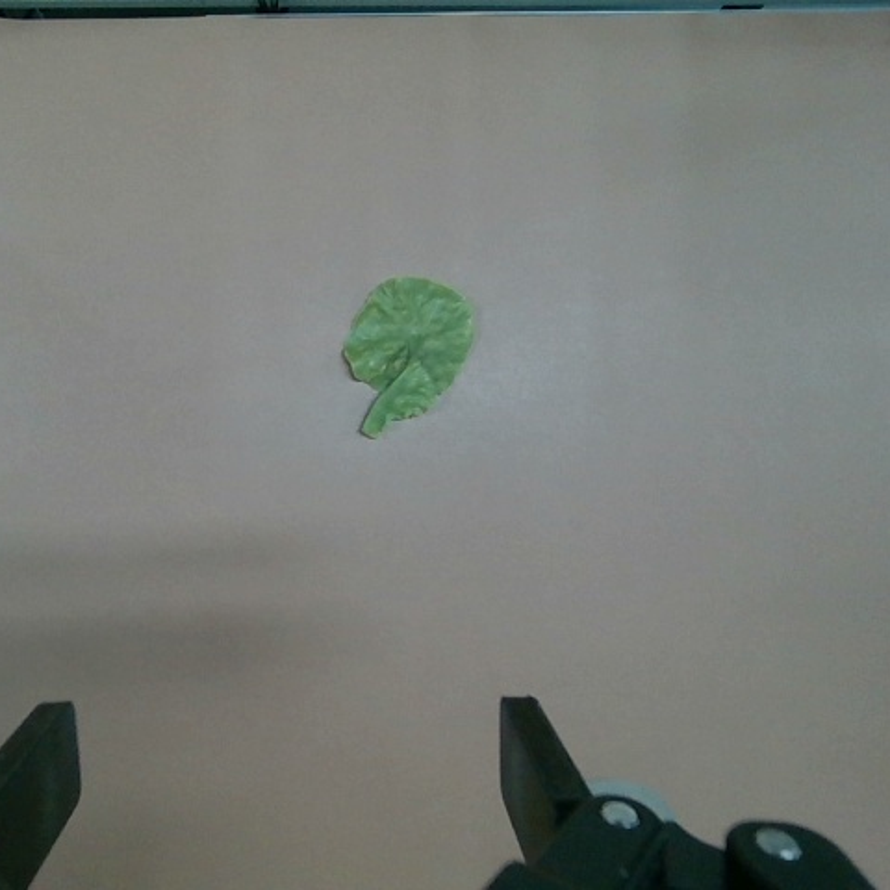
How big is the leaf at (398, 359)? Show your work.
True span ~ 14.3 cm
Edge pixels: (362, 425), (440, 284)
Apparent span = sqrt((440 - 362)**2 + (425 - 284)**2) = 161 px
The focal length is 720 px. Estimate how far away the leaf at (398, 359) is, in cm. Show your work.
Distance from the camera = focal length * true span / apparent span = 720 * 14.3 / 161 = 64.0 cm
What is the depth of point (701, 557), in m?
0.642
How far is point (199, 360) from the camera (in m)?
0.635
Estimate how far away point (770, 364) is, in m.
0.641
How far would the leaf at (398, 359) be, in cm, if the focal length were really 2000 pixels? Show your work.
Distance from the camera = focal length * true span / apparent span = 2000 * 14.3 / 161 = 177.6 cm
